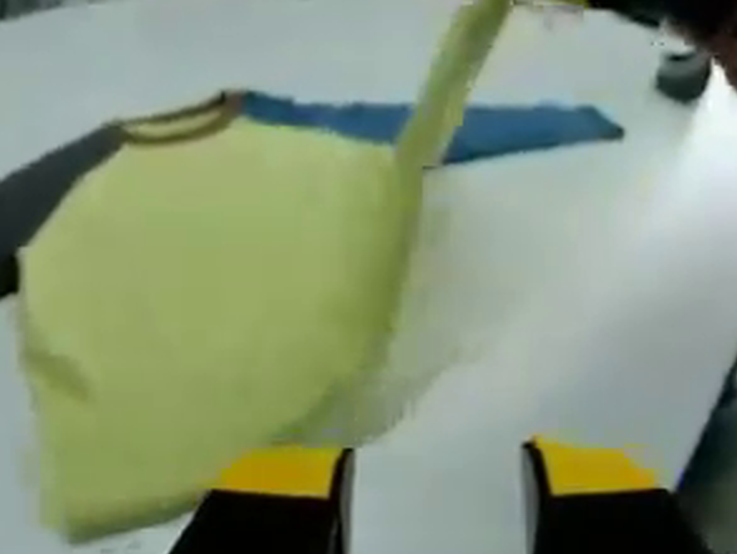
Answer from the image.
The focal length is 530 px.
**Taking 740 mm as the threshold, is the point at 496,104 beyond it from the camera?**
No

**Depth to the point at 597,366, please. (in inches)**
10.6 in

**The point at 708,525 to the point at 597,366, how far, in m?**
0.108 m

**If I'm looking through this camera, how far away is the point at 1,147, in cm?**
38.5 cm

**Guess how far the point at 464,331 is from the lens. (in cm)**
28.2 cm

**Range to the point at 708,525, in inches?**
7.6 in

